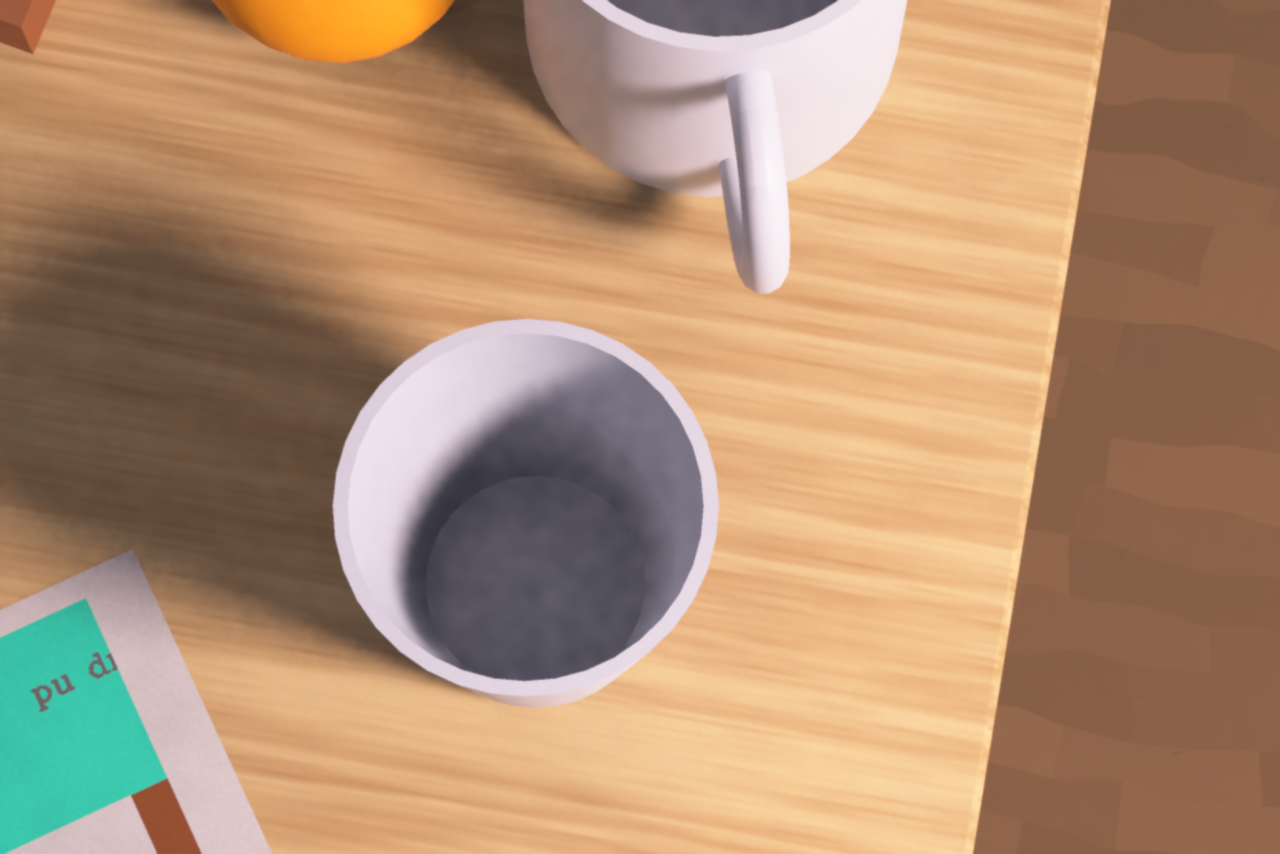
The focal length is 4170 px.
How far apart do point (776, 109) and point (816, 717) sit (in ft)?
0.470

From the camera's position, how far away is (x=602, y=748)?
0.917 metres

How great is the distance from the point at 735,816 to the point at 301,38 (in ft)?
0.640

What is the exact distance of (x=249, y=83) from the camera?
95.2 cm

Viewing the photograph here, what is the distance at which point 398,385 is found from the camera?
84.7cm

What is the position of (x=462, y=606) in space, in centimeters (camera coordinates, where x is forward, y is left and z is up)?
(92.0, 3.9, -4.0)

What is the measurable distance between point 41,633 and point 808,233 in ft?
0.635

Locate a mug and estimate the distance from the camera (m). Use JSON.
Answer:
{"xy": [715, 93], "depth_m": 0.871}

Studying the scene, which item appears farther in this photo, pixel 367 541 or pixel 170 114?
pixel 170 114

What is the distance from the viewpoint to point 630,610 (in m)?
0.920

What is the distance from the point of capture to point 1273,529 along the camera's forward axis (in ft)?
5.597

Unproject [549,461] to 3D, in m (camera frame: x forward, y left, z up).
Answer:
(0.918, 0.020, -0.008)

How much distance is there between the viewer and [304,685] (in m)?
0.920

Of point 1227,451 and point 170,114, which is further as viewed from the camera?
point 1227,451

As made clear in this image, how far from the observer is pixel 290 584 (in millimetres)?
925

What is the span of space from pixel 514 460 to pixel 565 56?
9.0cm

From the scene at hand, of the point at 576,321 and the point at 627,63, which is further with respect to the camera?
the point at 576,321

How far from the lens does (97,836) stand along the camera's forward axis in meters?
0.912
